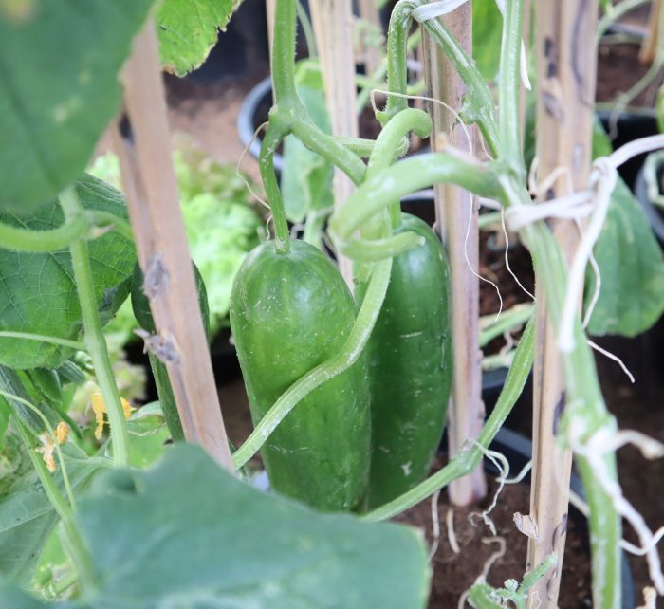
Measured in 3D, the distance from the bamboo stake seen at (457,253) to the plant support pole seen at (166,247) is 24 centimeters.
The distance between the lens and the black plastic pot seen at (258,117) is 143 centimeters.
As for the bamboo stake seen at (457,253) and the plant support pole seen at (166,247), the farther away is the bamboo stake.
